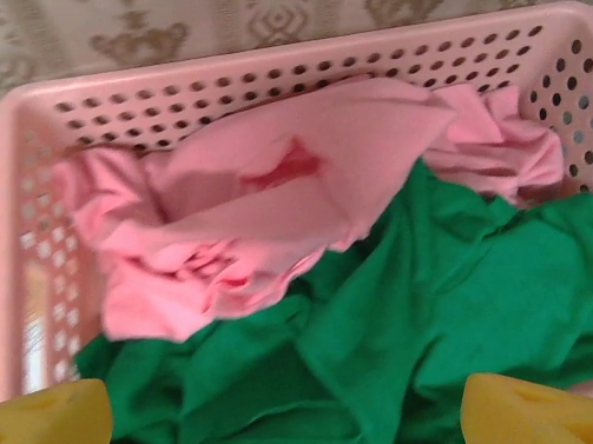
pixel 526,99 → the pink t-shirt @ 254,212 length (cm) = 21.5
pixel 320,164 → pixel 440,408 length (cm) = 13.8
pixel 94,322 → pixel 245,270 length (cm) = 11.2
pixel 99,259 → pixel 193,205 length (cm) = 7.1
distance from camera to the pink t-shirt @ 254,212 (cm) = 21.5
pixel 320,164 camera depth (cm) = 22.7
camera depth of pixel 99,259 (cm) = 27.0
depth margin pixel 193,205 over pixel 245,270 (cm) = 4.7
